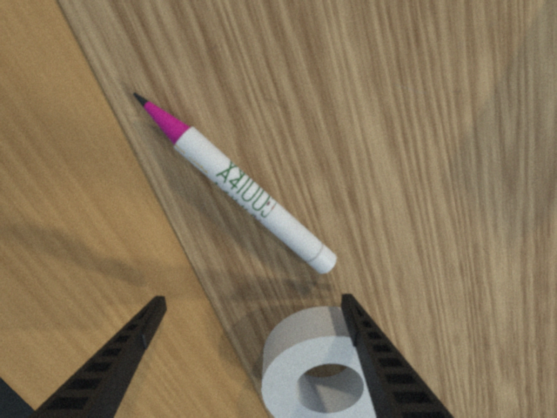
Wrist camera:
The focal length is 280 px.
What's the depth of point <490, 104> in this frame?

The depth is 106 millimetres.

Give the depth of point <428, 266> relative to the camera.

Around 130 millimetres.

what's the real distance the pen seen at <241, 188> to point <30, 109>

Around 86 millimetres, point to point.

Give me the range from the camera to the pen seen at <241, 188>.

Looks like 106 millimetres.

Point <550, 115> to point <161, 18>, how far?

Looks like 147 millimetres.

